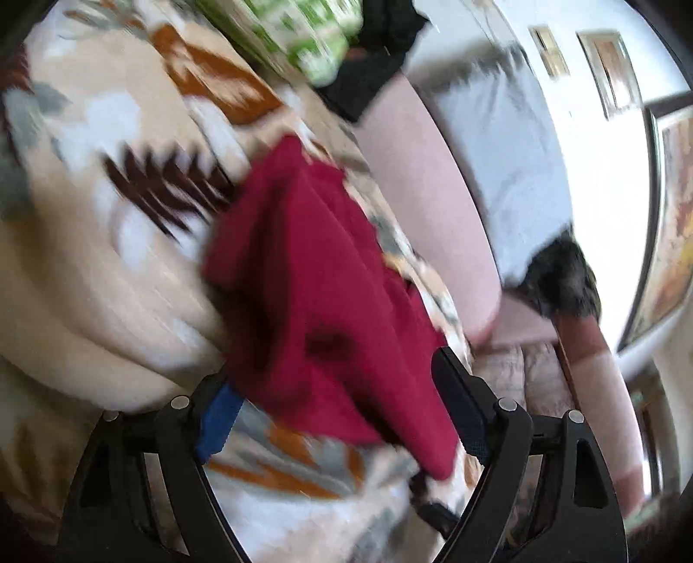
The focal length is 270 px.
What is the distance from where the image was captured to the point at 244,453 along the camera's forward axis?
91 millimetres

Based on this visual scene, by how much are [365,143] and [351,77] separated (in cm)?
11.3

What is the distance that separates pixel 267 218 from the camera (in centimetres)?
14.4

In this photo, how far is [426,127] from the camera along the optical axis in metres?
0.406

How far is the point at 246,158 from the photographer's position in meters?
0.182

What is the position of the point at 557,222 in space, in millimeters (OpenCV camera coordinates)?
(672, -190, 622)

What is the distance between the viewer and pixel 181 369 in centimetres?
8.6

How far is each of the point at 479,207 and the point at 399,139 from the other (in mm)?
312

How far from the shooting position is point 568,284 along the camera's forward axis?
2.215ft

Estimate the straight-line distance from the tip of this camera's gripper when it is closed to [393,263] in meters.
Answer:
0.253

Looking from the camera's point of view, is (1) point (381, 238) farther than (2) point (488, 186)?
No

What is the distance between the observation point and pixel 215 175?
6.03 inches

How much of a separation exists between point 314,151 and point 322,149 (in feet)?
0.066

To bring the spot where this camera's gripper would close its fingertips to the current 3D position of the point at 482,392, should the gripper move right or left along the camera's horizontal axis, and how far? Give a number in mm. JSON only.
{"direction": "right", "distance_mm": 48}

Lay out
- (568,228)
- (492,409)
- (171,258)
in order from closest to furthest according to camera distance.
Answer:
(492,409) < (171,258) < (568,228)

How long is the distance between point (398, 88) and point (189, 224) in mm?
420

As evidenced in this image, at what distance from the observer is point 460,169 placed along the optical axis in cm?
52.8

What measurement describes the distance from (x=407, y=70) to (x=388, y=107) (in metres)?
0.281

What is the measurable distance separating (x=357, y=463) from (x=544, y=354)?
32.83 inches

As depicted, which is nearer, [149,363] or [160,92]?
[149,363]

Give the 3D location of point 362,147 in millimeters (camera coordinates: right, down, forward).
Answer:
(29, -211, 376)

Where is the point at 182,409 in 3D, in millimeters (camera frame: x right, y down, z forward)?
(-50, 39, 65)

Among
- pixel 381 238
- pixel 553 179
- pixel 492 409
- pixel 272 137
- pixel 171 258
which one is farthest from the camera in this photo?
pixel 553 179

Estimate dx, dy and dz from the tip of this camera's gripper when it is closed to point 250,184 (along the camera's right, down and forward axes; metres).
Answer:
(-0.058, -0.097, 0.022)

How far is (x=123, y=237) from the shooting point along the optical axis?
0.086 metres

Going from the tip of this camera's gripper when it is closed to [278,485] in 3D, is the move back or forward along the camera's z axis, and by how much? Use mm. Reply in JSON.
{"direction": "back", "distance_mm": 37}

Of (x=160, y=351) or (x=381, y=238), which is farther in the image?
(x=381, y=238)
